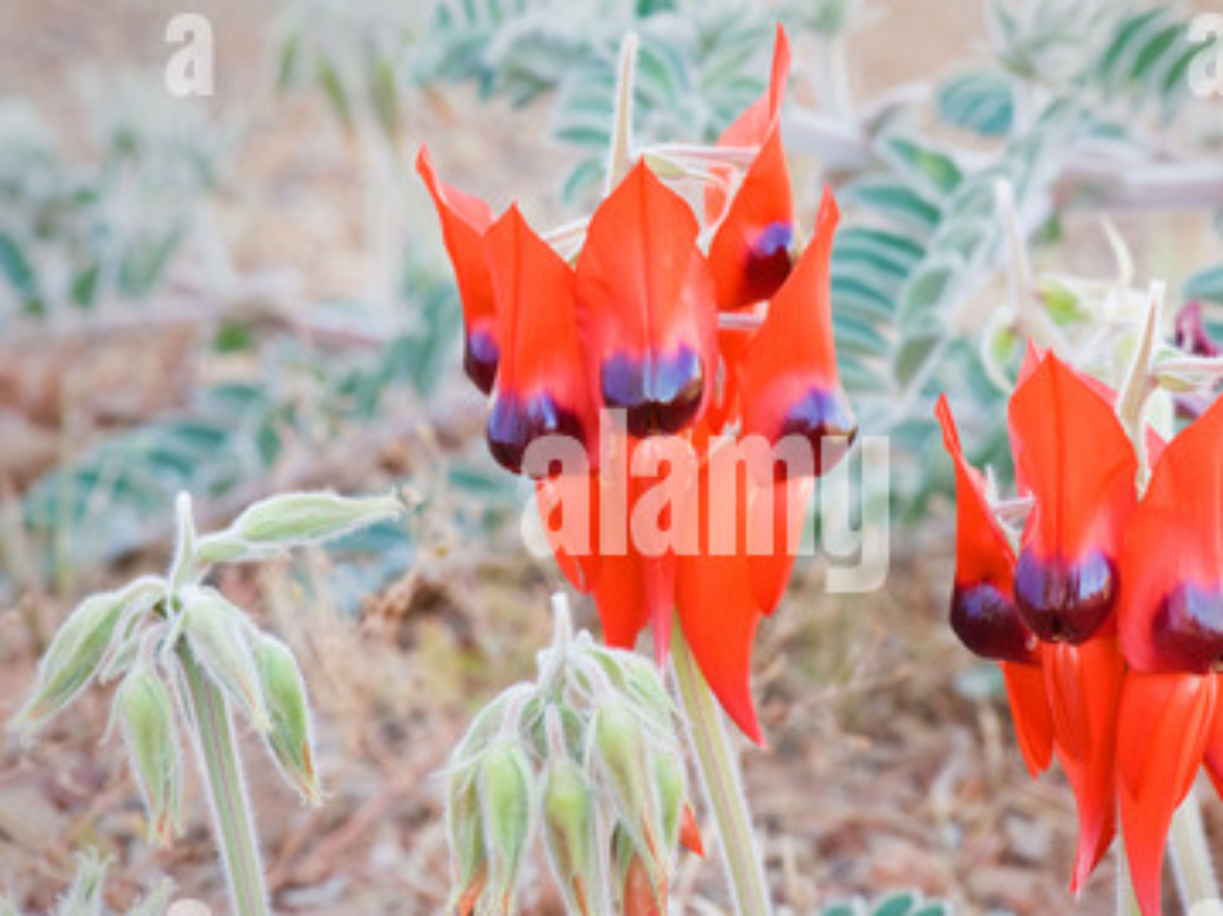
Estimate depth: the green bud cluster near <192, 641>.
A. 24 cm
B. 48 cm
-> B
Tell me how far into the scene the cluster of red flowers near <1149, 587> sits, measured from the camera.
A. 46 cm
B. 28 cm
-> A
If I drew a straight line from the point at <761, 410> to the plant stem near <734, 832>, how long would it be?
A. 8 cm
B. 4 cm
-> A
What's the z-distance of the plant stem near <734, 832> from the camera?
A. 120 cm
B. 33 cm
C. 78 cm
D. 50 cm
-> D
Please report the distance between the lens and the point at <1095, 532>.
A. 84 cm
B. 46 cm
C. 155 cm
-> B
How much distance separates the camera from the point at <1105, 481>?
A. 9 cm
B. 27 cm
C. 46 cm
D. 16 cm
-> C
In this picture, how far from the camera is the point at <485, 778>?
A. 48 cm
B. 87 cm
C. 159 cm
-> A
Is the point at <761, 410> more than 31 cm from where the picture was taken?
A. No
B. Yes
-> B
